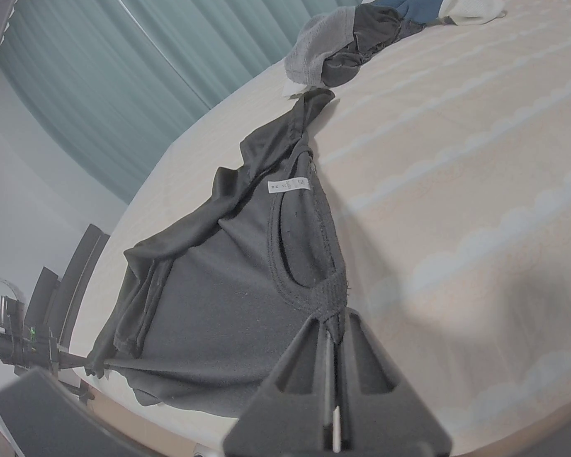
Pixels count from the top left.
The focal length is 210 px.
1. Where along the depth axis is the spot at pixel <177, 99>, counting from the camera?
A. 649 millimetres
B. 1434 millimetres
C. 437 millimetres
D. 965 millimetres
B. 1434 millimetres
2. Report the depth value at the spot at pixel <420, 156>.
A. 29 millimetres
B. 84 millimetres
C. 49 millimetres
D. 143 millimetres
D. 143 millimetres
3. The spot at pixel <420, 156> is how far from the spot at pixel <464, 105>?
A. 49 millimetres
B. 80 millimetres
B. 80 millimetres
4. If I'm looking through this camera, how far away is the spot at pixel <142, 148>?
A. 3234 millimetres
B. 5958 millimetres
C. 1755 millimetres
C. 1755 millimetres
5. How far is the spot at pixel <487, 88> to the spot at pixel <233, 309>?
A. 2634 millimetres
B. 317 millimetres
C. 1300 millimetres
D. 642 millimetres
B. 317 millimetres
